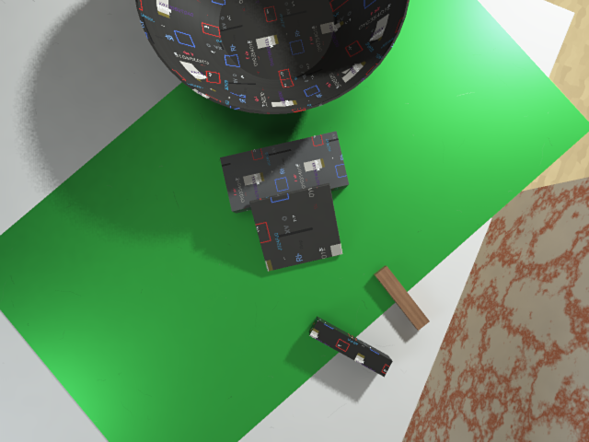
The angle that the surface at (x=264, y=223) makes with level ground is 24°.
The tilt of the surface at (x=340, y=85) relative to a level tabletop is 55°.
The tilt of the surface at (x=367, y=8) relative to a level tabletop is 49°.
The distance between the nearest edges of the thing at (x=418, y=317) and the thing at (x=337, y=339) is 3.9 cm.
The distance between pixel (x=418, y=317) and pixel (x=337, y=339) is 8.4 cm.
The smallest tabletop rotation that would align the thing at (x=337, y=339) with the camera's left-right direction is 29°.
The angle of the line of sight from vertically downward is 3°.
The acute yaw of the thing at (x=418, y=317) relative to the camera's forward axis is 36°.
